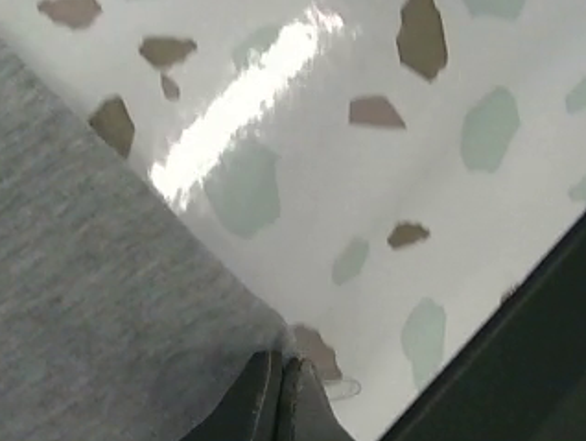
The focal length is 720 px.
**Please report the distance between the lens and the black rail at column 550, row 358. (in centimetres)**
17.9 centimetres

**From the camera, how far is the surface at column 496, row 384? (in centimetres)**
17.5 centimetres

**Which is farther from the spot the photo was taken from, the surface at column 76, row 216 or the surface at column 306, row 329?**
the surface at column 306, row 329

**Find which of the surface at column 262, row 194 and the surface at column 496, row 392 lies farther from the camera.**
the surface at column 496, row 392

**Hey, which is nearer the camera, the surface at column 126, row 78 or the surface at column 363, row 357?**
the surface at column 126, row 78

